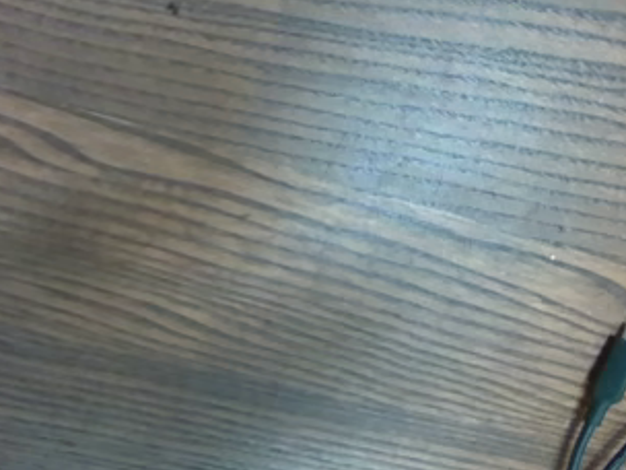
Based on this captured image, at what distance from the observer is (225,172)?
0.228 metres

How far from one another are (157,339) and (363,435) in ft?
0.259

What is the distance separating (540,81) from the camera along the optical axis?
0.754 ft

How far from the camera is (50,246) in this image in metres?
0.227

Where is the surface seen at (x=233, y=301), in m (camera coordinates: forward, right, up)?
(0.232, -0.026, -0.023)

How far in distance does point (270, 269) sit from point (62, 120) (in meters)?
0.079

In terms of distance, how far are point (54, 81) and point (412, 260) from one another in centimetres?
12.7

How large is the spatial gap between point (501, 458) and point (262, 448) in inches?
3.50

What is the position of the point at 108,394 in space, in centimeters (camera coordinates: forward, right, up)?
(23.2, -6.7, -5.4)

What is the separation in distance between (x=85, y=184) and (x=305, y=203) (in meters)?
0.069

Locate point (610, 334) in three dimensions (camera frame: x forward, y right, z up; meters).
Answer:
(0.239, 0.113, -0.038)

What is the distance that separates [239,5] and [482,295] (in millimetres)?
127

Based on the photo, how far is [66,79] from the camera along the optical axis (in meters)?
0.223

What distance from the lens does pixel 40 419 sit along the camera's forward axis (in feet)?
0.761

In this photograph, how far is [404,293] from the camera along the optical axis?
0.768 ft

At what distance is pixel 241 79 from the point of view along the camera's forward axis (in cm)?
22.6

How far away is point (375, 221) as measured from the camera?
0.759 feet

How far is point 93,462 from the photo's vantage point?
0.768 ft
